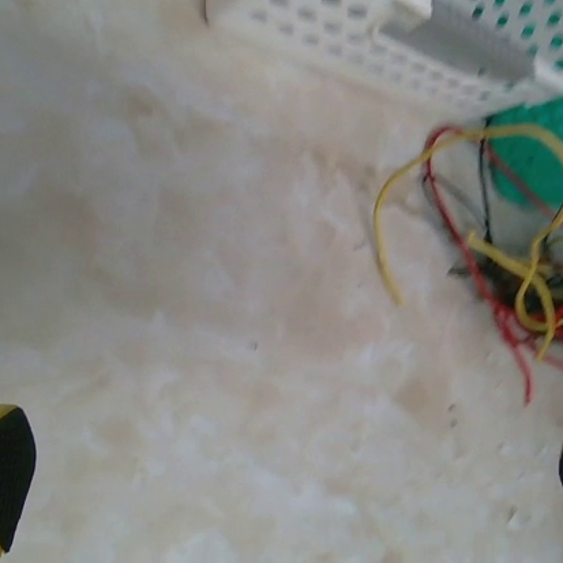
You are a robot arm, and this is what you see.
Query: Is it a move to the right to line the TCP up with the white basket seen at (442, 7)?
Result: yes
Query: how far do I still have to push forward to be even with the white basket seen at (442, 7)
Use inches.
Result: About 6.4 in along the axis.
